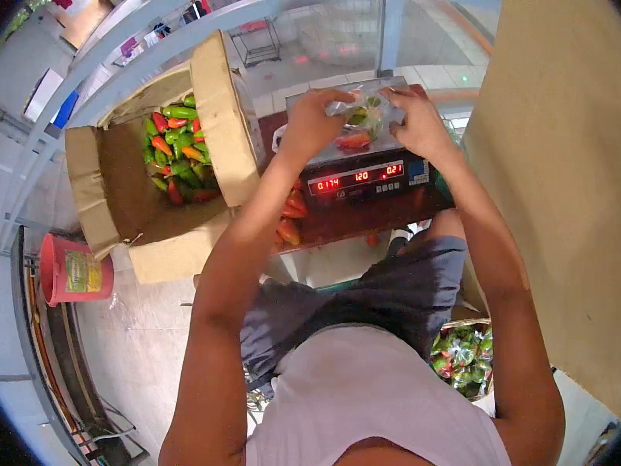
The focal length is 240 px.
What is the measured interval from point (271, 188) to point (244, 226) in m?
0.056

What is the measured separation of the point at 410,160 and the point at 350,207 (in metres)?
0.195

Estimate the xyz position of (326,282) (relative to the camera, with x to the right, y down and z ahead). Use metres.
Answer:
(0.068, 0.206, 0.992)

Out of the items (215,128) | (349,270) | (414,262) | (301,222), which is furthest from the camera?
(349,270)

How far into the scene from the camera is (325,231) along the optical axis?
642mm

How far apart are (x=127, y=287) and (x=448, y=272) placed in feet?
5.798

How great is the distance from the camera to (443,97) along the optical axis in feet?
3.234

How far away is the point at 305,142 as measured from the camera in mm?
286

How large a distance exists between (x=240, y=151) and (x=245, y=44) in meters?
3.925

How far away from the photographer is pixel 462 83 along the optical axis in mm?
995

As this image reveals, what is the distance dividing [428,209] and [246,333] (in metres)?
0.576

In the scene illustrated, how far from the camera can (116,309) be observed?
126.4 cm

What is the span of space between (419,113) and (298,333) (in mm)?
471

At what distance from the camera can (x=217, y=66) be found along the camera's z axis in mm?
281

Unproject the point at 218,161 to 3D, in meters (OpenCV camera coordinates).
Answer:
(-0.150, -0.115, 0.355)

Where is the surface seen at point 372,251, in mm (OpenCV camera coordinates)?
(261, 81, 979)

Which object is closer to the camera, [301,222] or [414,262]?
[414,262]

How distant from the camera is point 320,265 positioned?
3.385 ft

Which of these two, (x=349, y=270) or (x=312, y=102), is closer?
(x=312, y=102)

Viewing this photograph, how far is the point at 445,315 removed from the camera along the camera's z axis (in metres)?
0.445

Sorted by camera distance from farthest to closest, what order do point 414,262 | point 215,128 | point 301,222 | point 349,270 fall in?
point 349,270 → point 301,222 → point 414,262 → point 215,128

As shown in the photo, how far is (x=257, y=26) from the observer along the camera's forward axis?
2.558 metres

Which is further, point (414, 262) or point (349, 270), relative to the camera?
point (349, 270)
